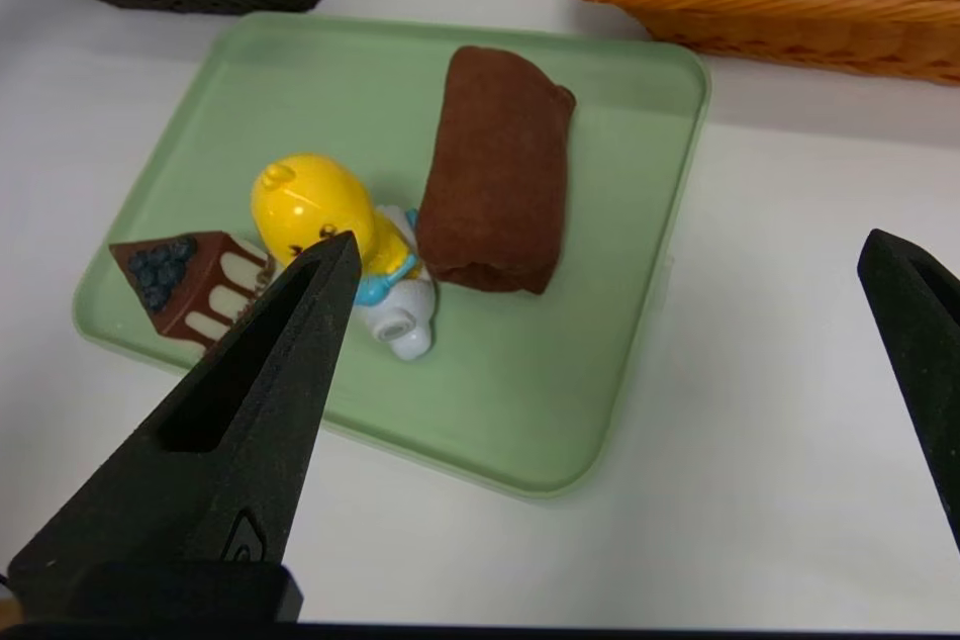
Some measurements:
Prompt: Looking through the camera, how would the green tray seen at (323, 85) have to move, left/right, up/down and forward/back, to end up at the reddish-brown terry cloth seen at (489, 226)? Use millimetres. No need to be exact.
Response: right by 133, then down by 114, then back by 153

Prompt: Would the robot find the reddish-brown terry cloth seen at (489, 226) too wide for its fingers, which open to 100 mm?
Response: No

